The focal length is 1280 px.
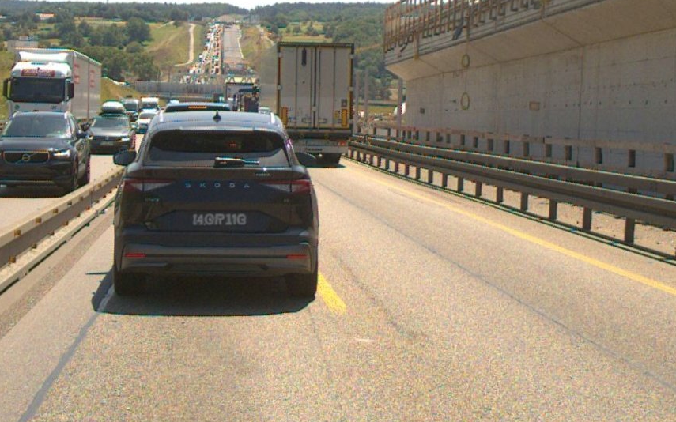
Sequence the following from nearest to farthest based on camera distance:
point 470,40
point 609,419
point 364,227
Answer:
point 609,419
point 364,227
point 470,40

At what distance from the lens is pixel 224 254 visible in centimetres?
1022

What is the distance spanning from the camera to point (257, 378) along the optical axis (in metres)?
7.76

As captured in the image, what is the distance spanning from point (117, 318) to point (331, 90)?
33.1 metres

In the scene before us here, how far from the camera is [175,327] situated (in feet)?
31.9

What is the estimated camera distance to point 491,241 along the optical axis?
683 inches

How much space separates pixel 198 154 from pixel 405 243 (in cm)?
678

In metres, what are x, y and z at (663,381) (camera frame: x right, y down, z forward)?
(2.00, 0.99, 8.10)

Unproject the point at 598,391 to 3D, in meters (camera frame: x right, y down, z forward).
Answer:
(1.51, 1.00, 7.67)

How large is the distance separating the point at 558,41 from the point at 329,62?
10.2 meters

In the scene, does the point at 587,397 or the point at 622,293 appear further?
the point at 622,293

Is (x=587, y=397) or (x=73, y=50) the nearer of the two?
(x=587, y=397)

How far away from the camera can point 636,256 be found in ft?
52.2

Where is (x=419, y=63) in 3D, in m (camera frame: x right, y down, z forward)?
(3.45, -5.98, 54.34)

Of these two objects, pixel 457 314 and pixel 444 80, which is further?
pixel 444 80

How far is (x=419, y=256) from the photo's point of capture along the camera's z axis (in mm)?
15269

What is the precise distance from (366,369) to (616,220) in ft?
44.5

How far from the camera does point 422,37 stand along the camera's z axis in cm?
5209

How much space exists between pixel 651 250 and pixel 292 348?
9114 mm

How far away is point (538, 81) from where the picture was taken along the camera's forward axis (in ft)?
125

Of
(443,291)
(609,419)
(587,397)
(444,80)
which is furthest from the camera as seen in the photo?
(444,80)

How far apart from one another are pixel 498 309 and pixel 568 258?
4510 millimetres

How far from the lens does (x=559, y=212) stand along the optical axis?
2295 cm
